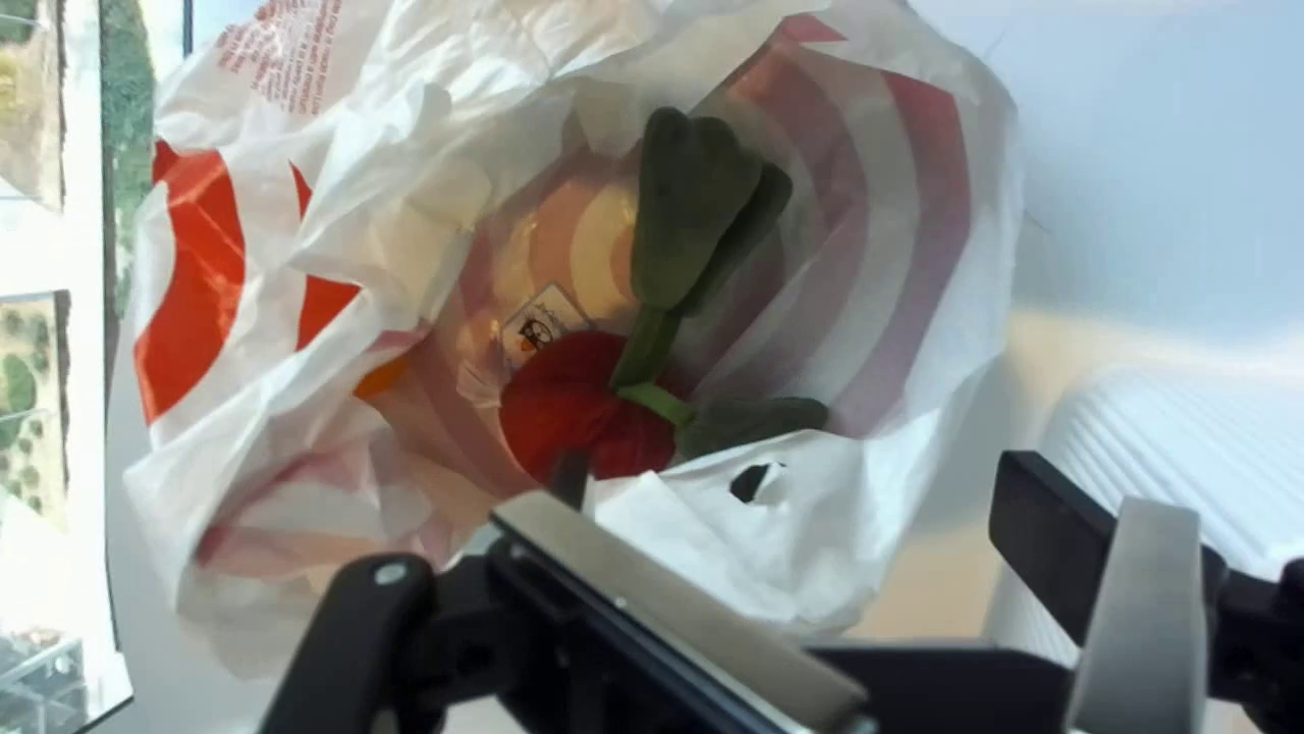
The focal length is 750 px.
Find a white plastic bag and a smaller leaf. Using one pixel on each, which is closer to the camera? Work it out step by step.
White plastic bag: pixel (815, 551), depth ≈ 23.8 cm
Smaller leaf: pixel (754, 420), depth ≈ 33.1 cm
Comparison: 23.8 < 33.1
Answer: white plastic bag
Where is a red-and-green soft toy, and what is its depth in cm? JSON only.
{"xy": [646, 346], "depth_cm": 34.3}
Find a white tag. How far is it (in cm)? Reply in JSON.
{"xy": [541, 317], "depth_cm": 38.4}
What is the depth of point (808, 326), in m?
0.349
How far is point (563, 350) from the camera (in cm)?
36.9
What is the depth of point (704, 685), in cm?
7.8
